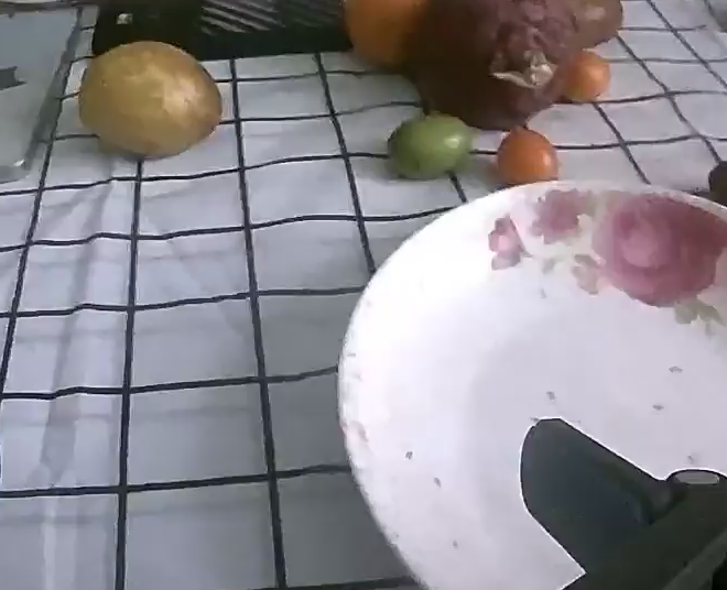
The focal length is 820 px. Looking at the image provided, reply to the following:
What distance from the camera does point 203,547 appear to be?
0.759ft

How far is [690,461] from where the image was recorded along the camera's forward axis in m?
0.26

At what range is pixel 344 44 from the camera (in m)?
0.44

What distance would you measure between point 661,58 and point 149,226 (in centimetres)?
31.4

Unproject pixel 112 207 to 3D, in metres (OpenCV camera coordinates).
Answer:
(-0.107, -0.037, 0.339)

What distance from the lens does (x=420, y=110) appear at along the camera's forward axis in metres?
0.39

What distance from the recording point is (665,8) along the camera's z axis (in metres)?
0.50

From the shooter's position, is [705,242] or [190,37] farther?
[190,37]

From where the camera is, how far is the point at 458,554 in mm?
224

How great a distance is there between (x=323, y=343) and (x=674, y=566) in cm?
21.7

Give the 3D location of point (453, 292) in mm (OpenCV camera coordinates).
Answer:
(32, -1, 289)

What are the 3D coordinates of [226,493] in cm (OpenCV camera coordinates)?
(-4.1, 6.2, 24.5)

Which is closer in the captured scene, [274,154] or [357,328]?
[357,328]

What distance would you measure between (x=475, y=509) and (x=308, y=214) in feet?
0.50

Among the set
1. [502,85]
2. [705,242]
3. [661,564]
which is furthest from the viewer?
[502,85]

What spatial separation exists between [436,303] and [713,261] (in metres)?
0.12

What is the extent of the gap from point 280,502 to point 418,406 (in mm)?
53

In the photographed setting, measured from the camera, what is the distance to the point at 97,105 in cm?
33.6

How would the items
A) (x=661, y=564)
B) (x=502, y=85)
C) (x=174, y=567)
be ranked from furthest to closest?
(x=502, y=85)
(x=174, y=567)
(x=661, y=564)

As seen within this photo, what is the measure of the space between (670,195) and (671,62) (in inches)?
7.17

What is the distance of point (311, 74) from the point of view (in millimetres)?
424

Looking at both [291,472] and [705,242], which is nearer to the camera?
[291,472]

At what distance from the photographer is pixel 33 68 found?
40.6cm
